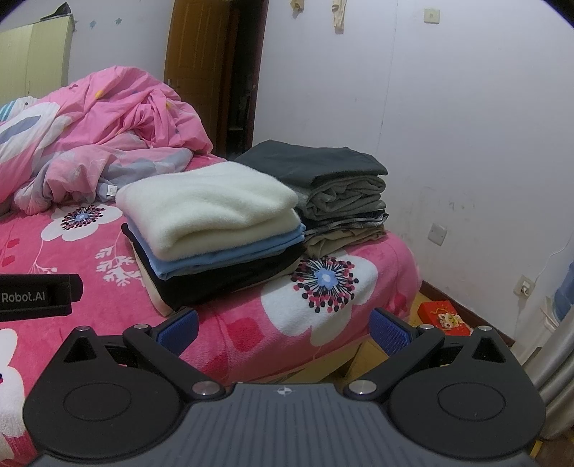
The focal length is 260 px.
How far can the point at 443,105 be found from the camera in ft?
3.005

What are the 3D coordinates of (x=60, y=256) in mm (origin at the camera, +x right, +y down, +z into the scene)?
(-453, 18, 400)

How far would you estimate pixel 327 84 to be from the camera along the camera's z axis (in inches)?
54.45

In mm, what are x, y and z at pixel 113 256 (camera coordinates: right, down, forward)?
(-316, 16, 424)

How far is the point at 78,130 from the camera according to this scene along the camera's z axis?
0.638 metres

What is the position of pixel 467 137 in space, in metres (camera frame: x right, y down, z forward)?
(0.779, -0.471, 0.880)

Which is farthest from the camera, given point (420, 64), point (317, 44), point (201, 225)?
point (317, 44)

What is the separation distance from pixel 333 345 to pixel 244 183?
0.309 m

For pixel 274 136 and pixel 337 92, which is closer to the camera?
pixel 337 92

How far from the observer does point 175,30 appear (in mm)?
1590

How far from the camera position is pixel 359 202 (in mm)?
515

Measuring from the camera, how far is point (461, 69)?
2.552 ft

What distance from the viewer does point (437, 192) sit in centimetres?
106.9

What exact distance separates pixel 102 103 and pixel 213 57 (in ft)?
6.273

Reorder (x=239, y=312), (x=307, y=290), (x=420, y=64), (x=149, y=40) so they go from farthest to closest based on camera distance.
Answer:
(x=149, y=40)
(x=420, y=64)
(x=307, y=290)
(x=239, y=312)

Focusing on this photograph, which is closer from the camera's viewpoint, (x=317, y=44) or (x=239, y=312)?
(x=239, y=312)

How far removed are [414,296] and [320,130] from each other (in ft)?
4.180

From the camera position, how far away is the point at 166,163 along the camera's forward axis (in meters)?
0.791

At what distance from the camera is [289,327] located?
1.211ft

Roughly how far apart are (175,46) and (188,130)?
4.904ft

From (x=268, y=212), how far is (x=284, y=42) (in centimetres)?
184.4

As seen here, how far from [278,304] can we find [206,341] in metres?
0.119

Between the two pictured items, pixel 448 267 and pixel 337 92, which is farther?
pixel 337 92
